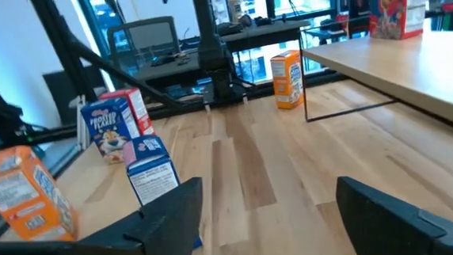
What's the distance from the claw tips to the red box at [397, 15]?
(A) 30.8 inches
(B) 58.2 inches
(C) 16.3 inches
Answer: (C)
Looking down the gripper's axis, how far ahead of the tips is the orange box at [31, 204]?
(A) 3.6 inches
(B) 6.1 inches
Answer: (B)
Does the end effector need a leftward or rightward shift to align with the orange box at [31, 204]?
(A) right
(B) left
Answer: (B)
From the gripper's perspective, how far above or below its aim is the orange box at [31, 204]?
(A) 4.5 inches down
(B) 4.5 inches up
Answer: (A)
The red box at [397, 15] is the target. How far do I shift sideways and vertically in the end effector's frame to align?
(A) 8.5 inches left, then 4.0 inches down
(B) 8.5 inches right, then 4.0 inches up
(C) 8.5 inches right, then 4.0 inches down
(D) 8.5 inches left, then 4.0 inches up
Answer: (B)
